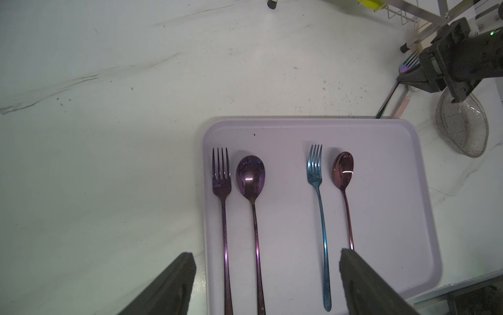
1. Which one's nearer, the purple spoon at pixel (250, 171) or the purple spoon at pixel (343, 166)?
the purple spoon at pixel (250, 171)
